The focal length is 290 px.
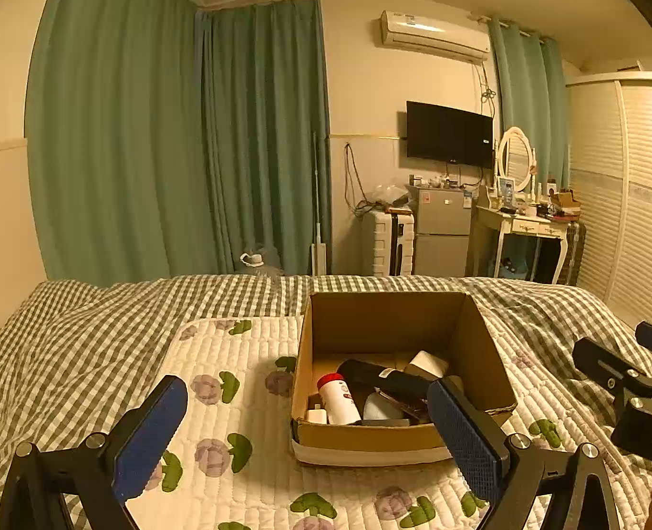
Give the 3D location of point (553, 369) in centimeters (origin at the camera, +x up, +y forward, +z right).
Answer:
(-14.5, 32.5, 35.2)

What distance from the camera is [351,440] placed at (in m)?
0.224

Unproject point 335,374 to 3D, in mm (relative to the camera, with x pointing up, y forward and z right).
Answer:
(-137, 353, 13)

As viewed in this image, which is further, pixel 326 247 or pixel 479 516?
pixel 326 247

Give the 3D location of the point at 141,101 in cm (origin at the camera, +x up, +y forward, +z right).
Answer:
(85.0, 108.7, -89.0)

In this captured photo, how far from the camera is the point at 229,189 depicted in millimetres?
2158

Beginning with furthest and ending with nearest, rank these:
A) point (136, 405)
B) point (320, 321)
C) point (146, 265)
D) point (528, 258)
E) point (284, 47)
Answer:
point (528, 258)
point (284, 47)
point (146, 265)
point (320, 321)
point (136, 405)

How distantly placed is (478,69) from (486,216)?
1.302m

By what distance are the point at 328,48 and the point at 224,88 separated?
86.4 cm

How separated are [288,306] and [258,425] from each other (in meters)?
0.257

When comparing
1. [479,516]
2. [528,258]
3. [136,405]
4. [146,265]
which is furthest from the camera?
[528,258]

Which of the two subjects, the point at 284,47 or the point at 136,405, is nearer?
the point at 136,405

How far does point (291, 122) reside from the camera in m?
2.047

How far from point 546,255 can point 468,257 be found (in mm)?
810

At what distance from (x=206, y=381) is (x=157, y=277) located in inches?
47.49

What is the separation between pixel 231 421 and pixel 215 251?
2.105 m

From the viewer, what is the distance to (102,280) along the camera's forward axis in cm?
95.7

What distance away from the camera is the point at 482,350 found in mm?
311

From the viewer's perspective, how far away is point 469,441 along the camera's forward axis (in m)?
0.070

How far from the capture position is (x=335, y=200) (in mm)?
2188

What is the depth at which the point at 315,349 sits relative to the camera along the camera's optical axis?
41.7 centimetres

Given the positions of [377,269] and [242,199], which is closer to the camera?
[377,269]

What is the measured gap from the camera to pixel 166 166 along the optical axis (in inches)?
56.23
